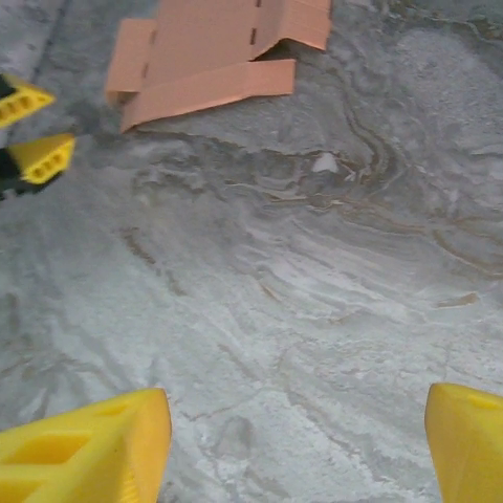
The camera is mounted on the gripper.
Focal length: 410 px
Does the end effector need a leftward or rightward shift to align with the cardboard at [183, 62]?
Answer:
left
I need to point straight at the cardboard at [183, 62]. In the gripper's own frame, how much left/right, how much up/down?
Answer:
0.116 metres left, 0.070 metres up
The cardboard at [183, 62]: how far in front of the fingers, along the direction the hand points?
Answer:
0.406 metres
